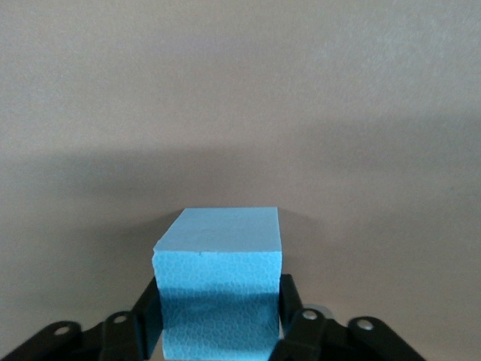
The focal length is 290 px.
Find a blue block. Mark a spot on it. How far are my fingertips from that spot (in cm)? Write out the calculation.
Where the fingertips would meet: at (223, 287), depth ≈ 16.4 cm
Blue block: at (218, 259), depth ≈ 12.3 cm
Ahead = object depth - fingertip depth = 12.3 - 16.4 = -4.1 cm
Right of the fingertips ≈ 0.1 cm
Down from the fingertips ≈ -2.7 cm
Total distance = sqrt(ahead^2 + right^2 + down^2) = sqrt((-4.1)^2 + 0.1^2 + (-2.7)^2) = 4.9 cm
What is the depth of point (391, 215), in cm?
17.9
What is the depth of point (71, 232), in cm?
20.0
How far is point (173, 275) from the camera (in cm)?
12.7
